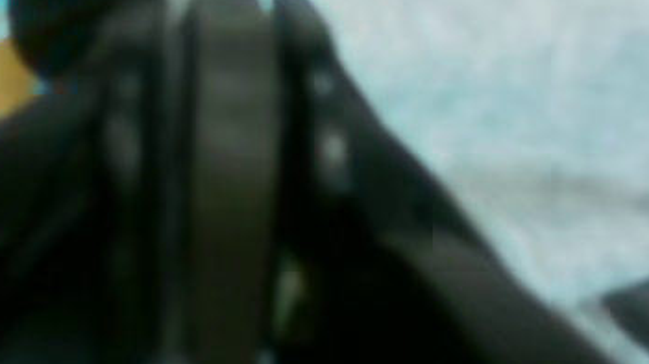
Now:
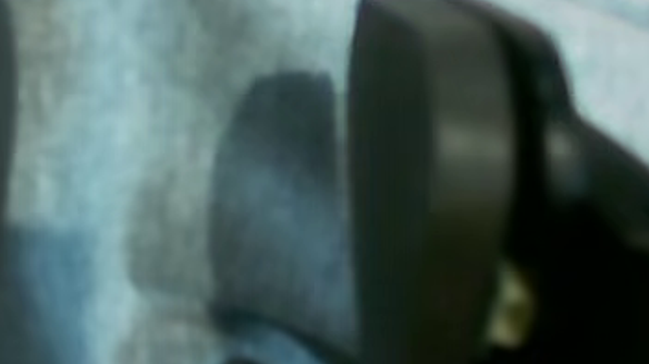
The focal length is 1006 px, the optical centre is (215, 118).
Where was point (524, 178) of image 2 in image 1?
on the gripper
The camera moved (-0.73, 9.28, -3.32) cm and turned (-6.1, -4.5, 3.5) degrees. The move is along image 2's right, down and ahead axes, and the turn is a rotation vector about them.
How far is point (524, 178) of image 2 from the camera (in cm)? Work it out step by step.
In image 1: it moves with the camera, so can't triangulate
Depth by eye ≈ 8.6 cm
